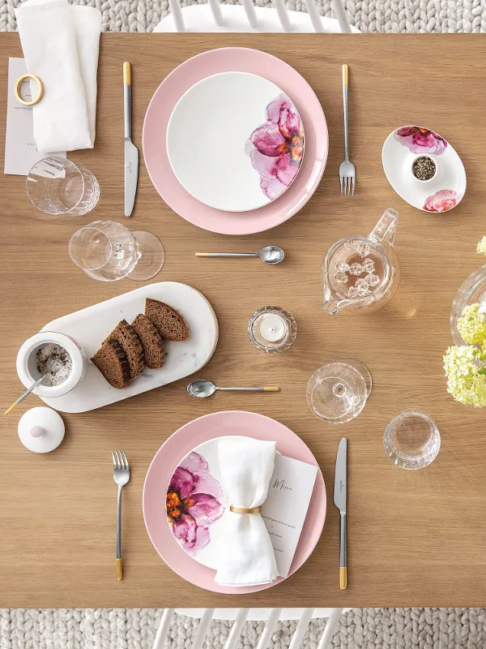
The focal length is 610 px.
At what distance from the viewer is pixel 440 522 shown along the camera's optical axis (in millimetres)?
1076

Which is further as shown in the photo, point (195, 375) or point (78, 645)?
point (78, 645)

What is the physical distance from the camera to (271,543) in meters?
1.07

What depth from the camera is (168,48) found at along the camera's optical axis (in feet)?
3.75

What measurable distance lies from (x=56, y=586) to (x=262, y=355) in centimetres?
55

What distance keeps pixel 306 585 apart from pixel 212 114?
0.86 m

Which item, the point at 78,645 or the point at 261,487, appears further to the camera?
the point at 78,645

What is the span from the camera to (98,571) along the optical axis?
1.10 m

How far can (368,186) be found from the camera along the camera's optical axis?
1116 mm

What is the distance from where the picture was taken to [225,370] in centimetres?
111

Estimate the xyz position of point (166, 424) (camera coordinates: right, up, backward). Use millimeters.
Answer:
(-139, -181, -1111)

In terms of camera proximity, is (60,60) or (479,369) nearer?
(479,369)

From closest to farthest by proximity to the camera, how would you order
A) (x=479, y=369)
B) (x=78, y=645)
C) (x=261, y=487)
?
(x=479, y=369) < (x=261, y=487) < (x=78, y=645)

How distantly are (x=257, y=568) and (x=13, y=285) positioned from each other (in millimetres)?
666

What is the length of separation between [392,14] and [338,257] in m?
1.29

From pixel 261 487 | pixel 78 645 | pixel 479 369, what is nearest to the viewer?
pixel 479 369

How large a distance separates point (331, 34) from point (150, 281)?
56 cm

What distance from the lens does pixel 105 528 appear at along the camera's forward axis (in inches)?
43.4

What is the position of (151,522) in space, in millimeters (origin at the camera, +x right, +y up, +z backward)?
(-162, -350, -1089)

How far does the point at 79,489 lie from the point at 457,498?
0.67 metres

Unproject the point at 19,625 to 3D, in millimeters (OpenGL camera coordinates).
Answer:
(-715, -965, -1965)

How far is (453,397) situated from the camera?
42.8 inches

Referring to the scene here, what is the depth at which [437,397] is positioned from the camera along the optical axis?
3.58 feet
